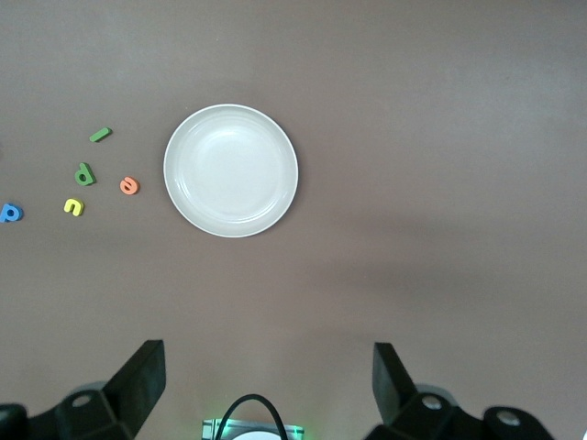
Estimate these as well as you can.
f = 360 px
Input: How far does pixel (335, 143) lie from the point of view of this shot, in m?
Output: Around 0.545 m
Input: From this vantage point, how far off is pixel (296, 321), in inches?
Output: Around 24.5 in
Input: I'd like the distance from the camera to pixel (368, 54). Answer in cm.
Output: Around 51.3 cm
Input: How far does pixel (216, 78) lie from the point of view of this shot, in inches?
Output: Around 20.3 in
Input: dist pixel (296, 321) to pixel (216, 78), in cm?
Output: Around 41.5 cm
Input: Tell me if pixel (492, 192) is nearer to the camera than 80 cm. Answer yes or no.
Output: Yes
